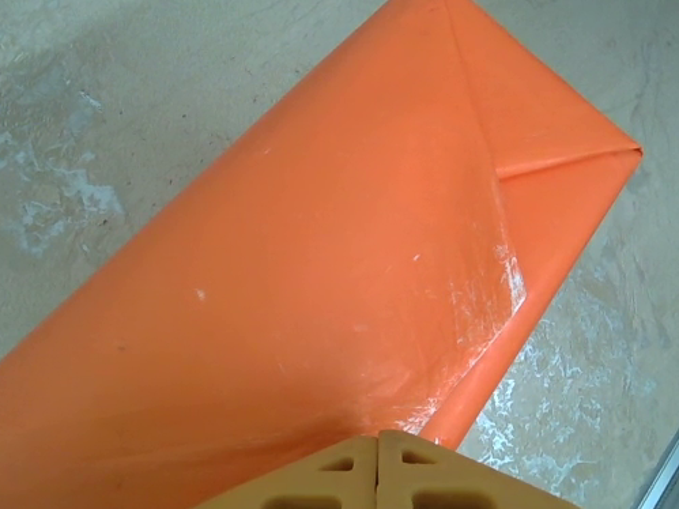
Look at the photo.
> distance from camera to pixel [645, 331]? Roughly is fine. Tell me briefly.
It's roughly 31 cm from the lens.
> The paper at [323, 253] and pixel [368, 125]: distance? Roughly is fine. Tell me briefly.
It comes to 3 cm.
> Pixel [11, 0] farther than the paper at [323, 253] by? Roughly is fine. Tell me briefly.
Looks like 14 cm.
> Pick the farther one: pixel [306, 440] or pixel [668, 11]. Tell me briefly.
Pixel [668, 11], I'd say.
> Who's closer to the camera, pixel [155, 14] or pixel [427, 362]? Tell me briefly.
Pixel [427, 362].
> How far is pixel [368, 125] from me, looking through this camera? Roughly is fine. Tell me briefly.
10 cm, roughly.
